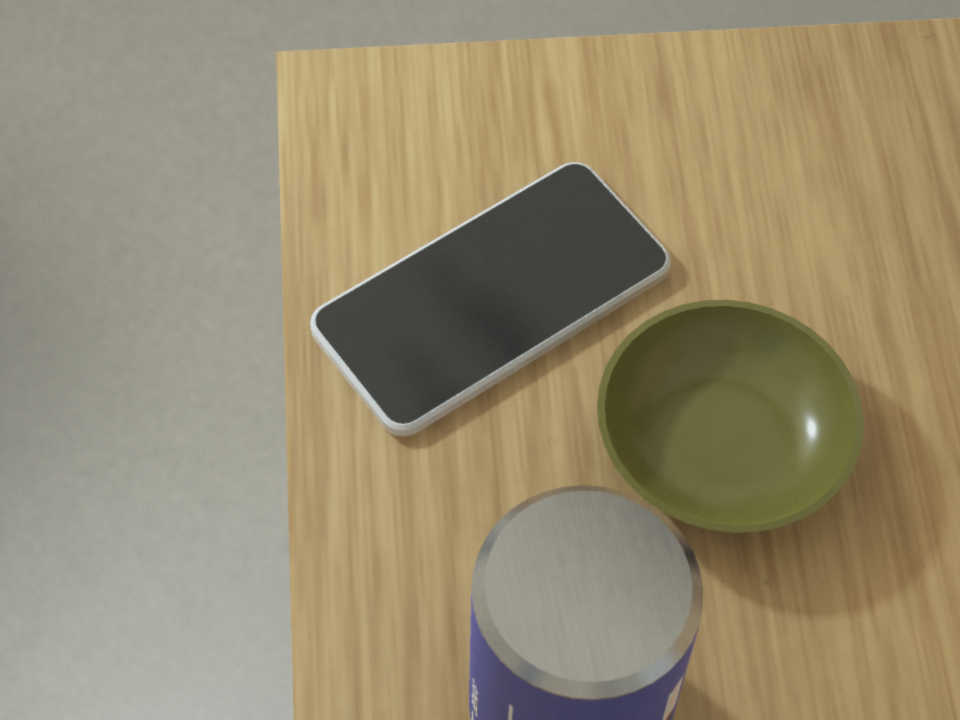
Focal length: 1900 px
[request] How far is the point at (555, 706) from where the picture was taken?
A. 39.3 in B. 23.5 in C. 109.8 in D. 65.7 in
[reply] B
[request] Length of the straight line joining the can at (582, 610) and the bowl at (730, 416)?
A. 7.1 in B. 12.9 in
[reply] A
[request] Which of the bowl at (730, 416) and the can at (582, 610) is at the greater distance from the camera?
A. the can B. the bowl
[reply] B
